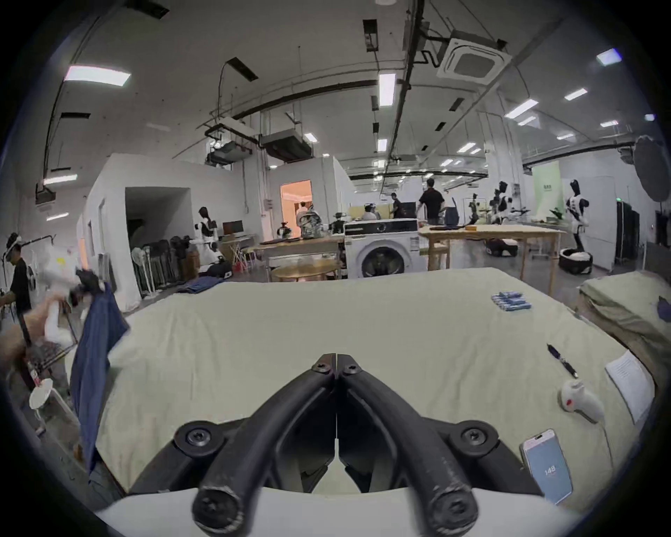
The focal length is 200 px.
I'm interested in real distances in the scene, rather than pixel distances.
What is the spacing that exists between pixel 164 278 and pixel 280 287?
4.750 metres

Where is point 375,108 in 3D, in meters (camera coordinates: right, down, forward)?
(1.524, -6.152, 5.911)

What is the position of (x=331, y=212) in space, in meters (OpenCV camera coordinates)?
(-0.143, -1.867, 6.467)

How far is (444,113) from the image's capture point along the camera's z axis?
575.1 centimetres

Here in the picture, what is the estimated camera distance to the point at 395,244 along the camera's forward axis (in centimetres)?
150.7

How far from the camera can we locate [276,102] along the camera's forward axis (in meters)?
3.183

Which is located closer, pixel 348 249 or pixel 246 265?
pixel 348 249

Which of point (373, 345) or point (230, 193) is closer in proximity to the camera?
point (373, 345)

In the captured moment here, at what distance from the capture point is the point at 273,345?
0.534 m

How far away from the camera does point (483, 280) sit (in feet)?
2.547

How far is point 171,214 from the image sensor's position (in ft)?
14.295

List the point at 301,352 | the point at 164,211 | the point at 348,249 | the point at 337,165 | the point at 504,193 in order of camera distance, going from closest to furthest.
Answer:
the point at 301,352 < the point at 348,249 < the point at 504,193 < the point at 164,211 < the point at 337,165

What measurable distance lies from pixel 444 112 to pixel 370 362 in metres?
9.541

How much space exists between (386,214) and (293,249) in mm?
6701

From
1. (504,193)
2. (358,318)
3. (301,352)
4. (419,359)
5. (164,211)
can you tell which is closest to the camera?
(419,359)

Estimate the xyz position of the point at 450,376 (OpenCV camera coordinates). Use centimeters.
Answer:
(24.0, 22.4, 33.2)

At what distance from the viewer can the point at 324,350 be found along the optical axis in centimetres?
49.5

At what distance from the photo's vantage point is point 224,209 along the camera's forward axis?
5.380 metres

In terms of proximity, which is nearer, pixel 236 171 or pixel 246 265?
pixel 246 265

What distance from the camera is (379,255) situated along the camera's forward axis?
5.205 ft

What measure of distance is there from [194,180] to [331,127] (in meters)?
6.091

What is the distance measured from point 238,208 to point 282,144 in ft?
8.390

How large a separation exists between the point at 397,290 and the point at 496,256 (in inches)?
156.61
